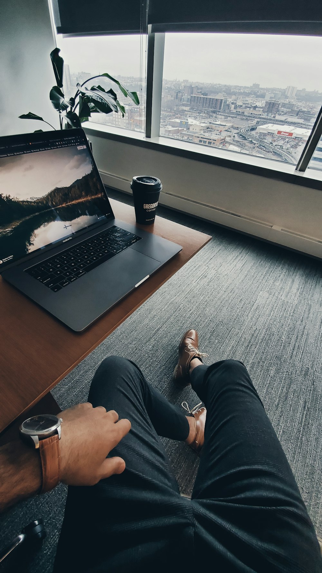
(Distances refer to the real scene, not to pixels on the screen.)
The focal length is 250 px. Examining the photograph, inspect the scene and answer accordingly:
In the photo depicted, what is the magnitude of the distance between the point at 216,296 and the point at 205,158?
1.28m

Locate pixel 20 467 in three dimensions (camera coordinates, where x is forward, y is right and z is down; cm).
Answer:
(37, -21, 26)

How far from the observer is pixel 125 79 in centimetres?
240

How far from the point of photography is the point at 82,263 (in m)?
0.69

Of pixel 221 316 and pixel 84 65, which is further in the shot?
pixel 84 65

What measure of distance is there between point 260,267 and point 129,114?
207 centimetres

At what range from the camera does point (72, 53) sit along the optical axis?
2691 millimetres

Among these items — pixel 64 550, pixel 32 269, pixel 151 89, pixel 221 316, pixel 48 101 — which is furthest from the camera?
pixel 48 101

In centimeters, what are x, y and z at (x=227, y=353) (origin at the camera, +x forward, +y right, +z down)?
(138, 37, 37)

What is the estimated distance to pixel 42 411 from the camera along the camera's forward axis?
2.46 ft

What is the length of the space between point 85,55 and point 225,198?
214 cm

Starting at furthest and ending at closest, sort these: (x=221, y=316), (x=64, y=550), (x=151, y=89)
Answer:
(x=151, y=89)
(x=221, y=316)
(x=64, y=550)

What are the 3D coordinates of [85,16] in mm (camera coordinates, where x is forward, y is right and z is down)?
(2322, -697, -2496)

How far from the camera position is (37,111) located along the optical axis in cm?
271

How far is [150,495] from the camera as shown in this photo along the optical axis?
50cm

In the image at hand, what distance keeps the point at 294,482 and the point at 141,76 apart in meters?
2.93

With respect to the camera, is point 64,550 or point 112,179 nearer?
point 64,550

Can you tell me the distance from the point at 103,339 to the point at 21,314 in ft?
0.66

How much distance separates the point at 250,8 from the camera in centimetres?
158

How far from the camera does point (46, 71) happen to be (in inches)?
103

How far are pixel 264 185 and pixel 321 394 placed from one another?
1.57m

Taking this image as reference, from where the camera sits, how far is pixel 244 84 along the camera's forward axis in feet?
6.24

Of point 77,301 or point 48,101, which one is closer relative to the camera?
point 77,301
